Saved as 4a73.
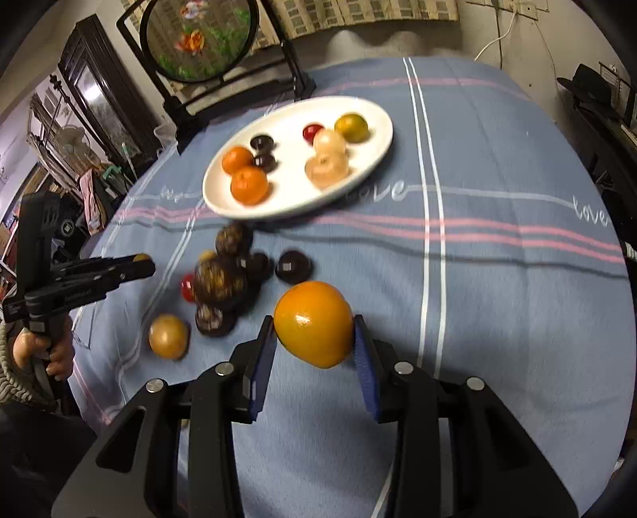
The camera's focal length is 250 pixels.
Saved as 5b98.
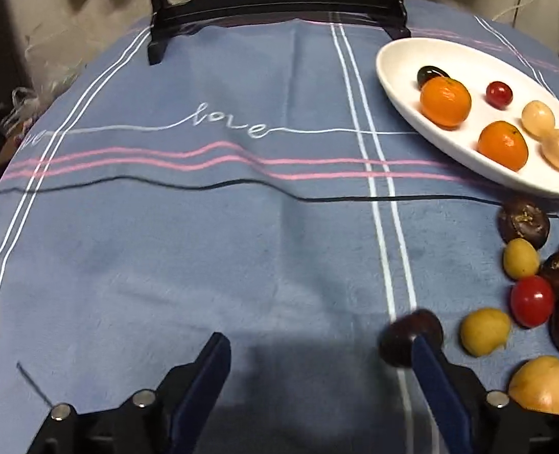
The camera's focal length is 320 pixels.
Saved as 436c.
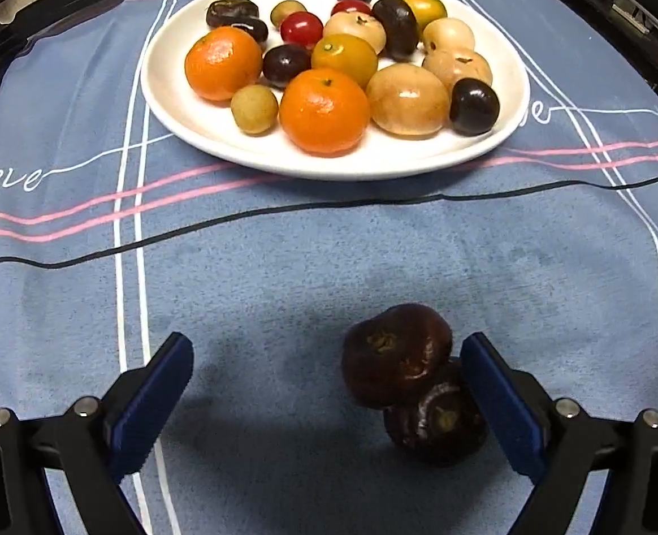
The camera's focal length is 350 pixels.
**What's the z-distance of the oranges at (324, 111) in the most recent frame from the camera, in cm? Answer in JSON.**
{"value_cm": 14.6}

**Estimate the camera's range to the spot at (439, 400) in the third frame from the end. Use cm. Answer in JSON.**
{"value_cm": 6.3}

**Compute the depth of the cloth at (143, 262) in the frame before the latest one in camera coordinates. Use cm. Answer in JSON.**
{"value_cm": 17.9}

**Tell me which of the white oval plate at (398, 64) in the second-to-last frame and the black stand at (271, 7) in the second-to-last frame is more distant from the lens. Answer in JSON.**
{"value": "black stand"}

